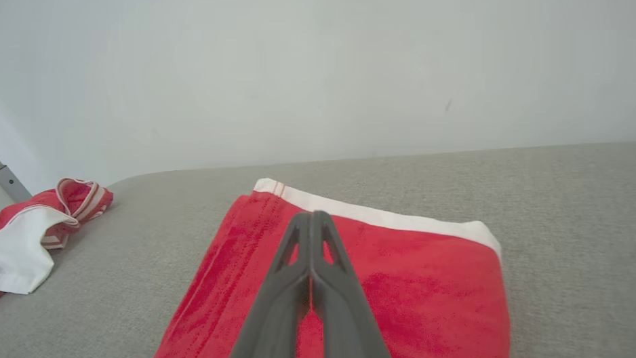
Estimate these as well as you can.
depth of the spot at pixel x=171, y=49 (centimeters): 60.4
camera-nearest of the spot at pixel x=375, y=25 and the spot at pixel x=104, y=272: spot at pixel x=104, y=272
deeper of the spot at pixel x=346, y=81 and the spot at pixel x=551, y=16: spot at pixel x=346, y=81
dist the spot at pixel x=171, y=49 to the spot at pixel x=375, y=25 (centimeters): 36.2
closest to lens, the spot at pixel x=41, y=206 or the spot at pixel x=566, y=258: spot at pixel x=566, y=258
